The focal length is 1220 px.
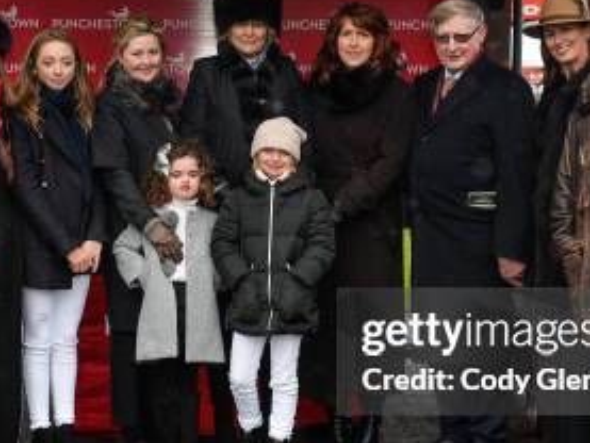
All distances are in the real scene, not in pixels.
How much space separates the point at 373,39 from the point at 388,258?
39.8 inches

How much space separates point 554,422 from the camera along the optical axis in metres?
5.49

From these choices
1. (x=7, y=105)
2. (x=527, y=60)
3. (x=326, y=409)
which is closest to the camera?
(x=7, y=105)

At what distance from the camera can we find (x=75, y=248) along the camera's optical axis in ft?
17.0

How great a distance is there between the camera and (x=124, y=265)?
5.37m

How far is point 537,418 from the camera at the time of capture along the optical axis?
21.1 ft

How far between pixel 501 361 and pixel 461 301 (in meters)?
0.40

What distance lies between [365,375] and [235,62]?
5.26 feet

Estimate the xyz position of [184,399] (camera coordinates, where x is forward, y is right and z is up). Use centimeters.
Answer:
(548, -50, -80)

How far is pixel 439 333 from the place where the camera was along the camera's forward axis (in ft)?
18.7

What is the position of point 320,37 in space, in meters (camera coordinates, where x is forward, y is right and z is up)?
(7.70, 0.16, 1.16)

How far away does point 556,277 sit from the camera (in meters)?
5.32

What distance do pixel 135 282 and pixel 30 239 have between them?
501 millimetres

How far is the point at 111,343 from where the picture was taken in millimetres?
5533

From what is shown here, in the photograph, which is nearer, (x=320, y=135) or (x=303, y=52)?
(x=320, y=135)

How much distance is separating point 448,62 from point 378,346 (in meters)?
1.36

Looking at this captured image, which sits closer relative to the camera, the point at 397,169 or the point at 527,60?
the point at 397,169

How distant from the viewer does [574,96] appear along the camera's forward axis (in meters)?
5.28

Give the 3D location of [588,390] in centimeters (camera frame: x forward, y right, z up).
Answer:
(536, 126, -73)

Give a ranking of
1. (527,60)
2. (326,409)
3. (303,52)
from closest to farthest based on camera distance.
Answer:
(326,409) < (303,52) < (527,60)

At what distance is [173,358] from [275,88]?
1321 mm

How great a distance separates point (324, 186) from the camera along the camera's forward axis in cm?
570
